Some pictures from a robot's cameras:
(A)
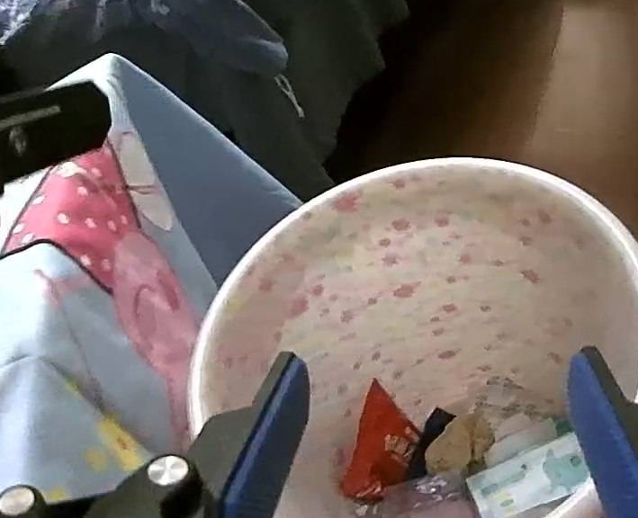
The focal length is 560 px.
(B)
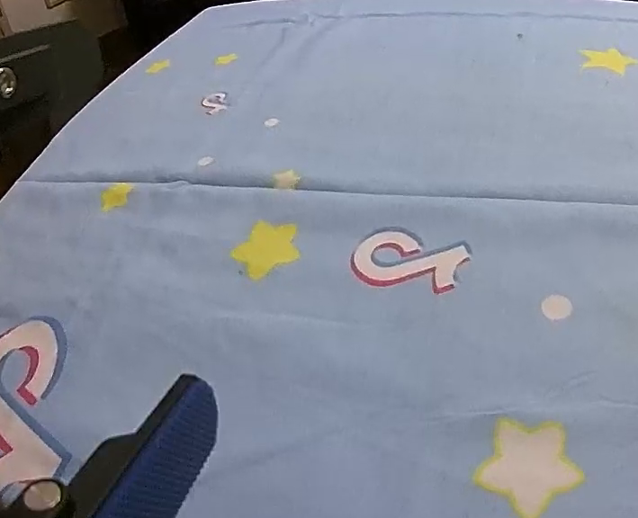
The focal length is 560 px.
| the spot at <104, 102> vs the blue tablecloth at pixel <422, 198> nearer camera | the blue tablecloth at pixel <422, 198> |
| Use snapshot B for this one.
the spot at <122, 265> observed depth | 303 mm |
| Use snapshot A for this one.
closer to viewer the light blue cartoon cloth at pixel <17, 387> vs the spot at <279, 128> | the light blue cartoon cloth at pixel <17, 387> |
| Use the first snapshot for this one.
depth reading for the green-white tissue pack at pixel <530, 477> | 344 mm |
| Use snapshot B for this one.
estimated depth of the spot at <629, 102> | 311 mm |
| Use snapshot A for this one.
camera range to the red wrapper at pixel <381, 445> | 389 mm |
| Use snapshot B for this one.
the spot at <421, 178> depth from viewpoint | 297 mm |
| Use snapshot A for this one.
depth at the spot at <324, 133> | 813 mm |
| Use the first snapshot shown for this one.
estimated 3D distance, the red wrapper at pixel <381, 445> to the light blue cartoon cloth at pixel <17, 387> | 272 mm |
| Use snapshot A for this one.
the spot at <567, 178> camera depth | 803 mm |
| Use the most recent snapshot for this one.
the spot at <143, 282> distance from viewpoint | 288 mm |
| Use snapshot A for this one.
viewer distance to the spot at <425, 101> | 1067 mm |
